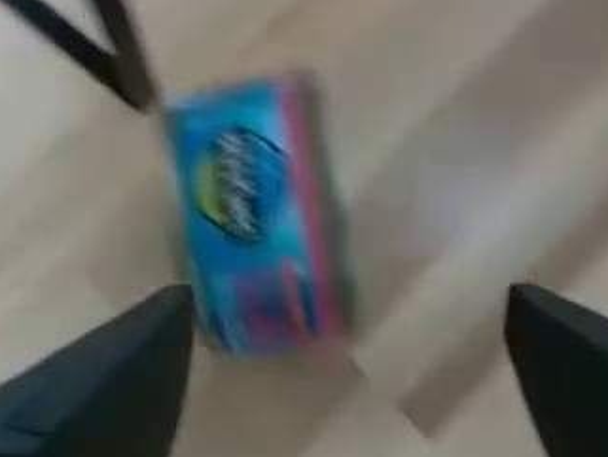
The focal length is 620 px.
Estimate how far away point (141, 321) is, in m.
0.087
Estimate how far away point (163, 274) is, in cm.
22.6
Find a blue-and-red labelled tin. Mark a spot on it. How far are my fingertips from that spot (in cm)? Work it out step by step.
Where the fingertips would meet: at (357, 316), depth ≈ 11.0 cm
Blue-and-red labelled tin: at (256, 201), depth ≈ 16.1 cm
Forward = object depth - fingertip depth = 16.1 - 11.0 = 5.1 cm
Right of the fingertips ≈ -2.2 cm
Down from the fingertips ≈ -2.1 cm
Straight-line distance = sqrt(forward^2 + right^2 + down^2) = sqrt(5.1^2 + (-2.2)^2 + (-2.1)^2) = 5.9 cm
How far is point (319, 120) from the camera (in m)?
0.241
